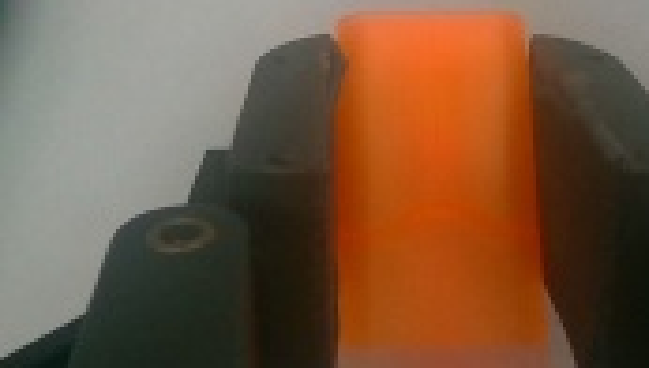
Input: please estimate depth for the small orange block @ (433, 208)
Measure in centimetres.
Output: 8.5cm
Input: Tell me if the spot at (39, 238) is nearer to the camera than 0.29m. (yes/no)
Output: yes
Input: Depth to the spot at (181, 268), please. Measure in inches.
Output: 2.7in
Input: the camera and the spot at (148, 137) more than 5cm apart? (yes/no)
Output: yes
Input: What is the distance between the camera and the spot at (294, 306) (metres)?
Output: 0.080m
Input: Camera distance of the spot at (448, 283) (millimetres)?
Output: 84mm
